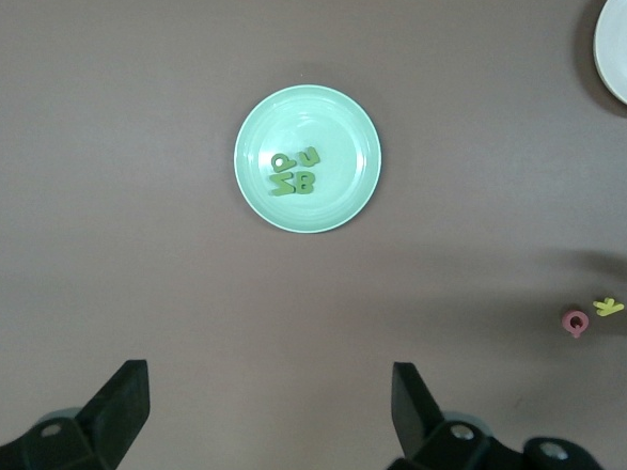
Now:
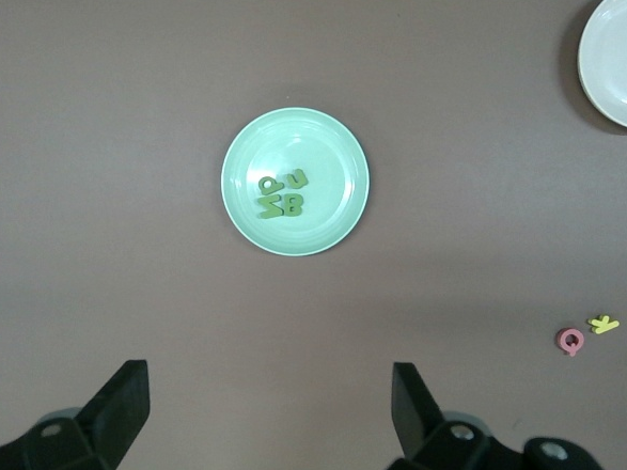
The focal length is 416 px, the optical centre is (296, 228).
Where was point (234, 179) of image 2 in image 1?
[247, 155]
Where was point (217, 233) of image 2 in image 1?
[229, 209]
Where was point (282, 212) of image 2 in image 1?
[294, 189]
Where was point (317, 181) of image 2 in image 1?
[329, 159]
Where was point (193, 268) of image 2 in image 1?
[205, 244]
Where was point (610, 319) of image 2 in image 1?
[615, 302]
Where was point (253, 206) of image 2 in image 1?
[265, 183]
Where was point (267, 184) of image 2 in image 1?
[279, 161]
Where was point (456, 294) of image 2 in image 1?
[464, 274]
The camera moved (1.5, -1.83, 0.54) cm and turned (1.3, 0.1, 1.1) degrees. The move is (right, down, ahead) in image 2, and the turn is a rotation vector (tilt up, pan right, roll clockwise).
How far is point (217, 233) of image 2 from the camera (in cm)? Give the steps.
In image 1: (229, 209)
Lens distortion: small
Corrected for the turn = (229, 209) rotated by (-1.3, -0.1, -1.1) degrees = (228, 220)
Parallax in y = 220 - 233 = -13 px
Pixels from centre = 220 - 228 = -8 px
Depth = (focal length · move down - pixels from centre · move ahead) / parallax = (416 · (-1.83) - (-8) · 0.54) / (-13) = (-761.28 - (-4.32)) / (-13) = -756.96 / (-13) = 58.2 cm
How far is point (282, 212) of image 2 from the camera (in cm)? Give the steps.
In image 1: (294, 189)
Lens distortion: small
Corrected for the turn = (294, 189) rotated by (-1.3, -0.1, -1.1) degrees = (293, 199)
Parallax in y = 199 - 212 = -13 px
Pixels from centre = 199 - 228 = -29 px
Depth = (focal length · move down - pixels from centre · move ahead) / parallax = (416 · (-1.83) - (-29) · 0.54) / (-13) = (-761.28 - (-15.66)) / (-13) = -745.62 / (-13) = 57.4 cm
